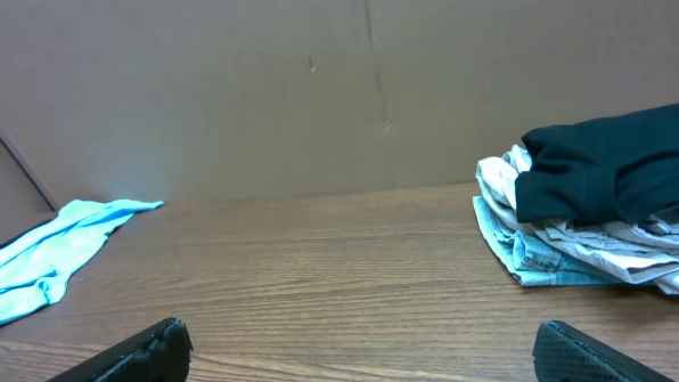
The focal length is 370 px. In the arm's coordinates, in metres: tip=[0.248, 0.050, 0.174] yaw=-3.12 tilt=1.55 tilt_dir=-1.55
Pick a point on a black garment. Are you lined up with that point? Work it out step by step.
Black garment: pixel (623, 165)
Spot straight below the gripper: below the image
Offset right in the image ≈ 0.206 m
Offset up in the image ≈ 0.215 m
Image right, in the arm's axes = (cos(yaw), sin(yaw)) = (cos(-3.12), sin(-3.12)) = (-1.000, -0.022)
Image up, in the arm's axes = (-sin(yaw), cos(yaw)) = (0.022, -1.000)
Move = offset right × image right + offset up × image up = 0.206 × (-1.000, -0.022) + 0.215 × (0.022, -1.000) = (-0.201, -0.220) m
Goal = tip + move = (0.248, 0.050) + (-0.201, -0.220) = (0.047, -0.170) m
Length of the move = √((-0.201)² + (-0.220)²) = 0.298 m
Lined up (within 0.02 m)? 0.298 ≥ 0.02, so no
